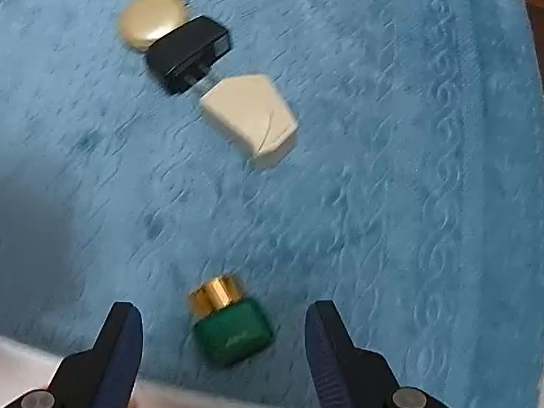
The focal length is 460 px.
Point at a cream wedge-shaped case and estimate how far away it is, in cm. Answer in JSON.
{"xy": [252, 118], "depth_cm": 27.0}
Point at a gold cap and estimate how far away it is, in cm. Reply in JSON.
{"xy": [219, 294], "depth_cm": 23.4}
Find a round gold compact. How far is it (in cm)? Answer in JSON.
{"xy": [149, 19], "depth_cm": 31.8}
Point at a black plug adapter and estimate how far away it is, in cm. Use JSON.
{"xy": [187, 54], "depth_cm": 29.4}
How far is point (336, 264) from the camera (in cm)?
25.8
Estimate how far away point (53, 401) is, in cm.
7.6
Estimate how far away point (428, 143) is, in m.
0.275
